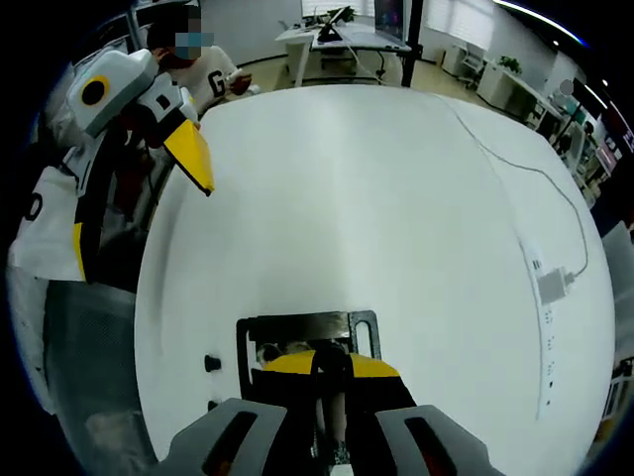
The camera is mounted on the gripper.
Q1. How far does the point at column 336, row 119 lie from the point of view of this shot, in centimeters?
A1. 31.8

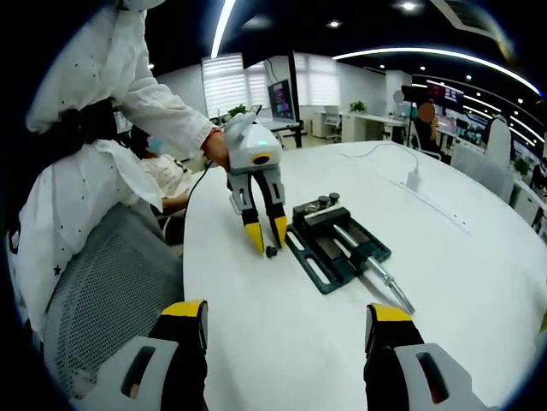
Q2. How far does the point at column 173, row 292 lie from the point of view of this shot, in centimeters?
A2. 23.6

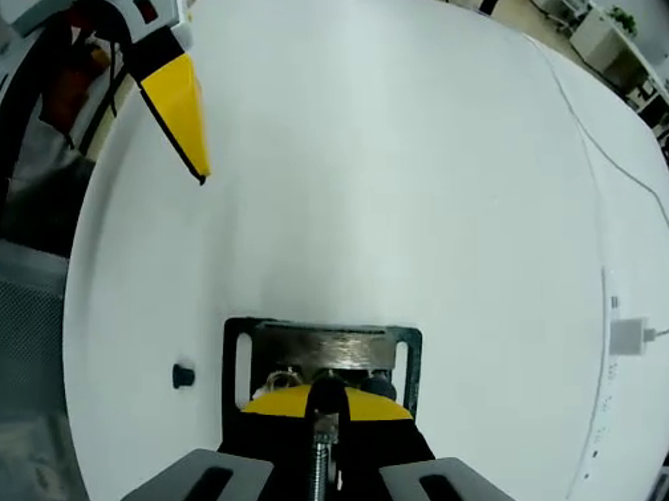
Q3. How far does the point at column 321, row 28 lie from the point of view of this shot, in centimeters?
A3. 26.1

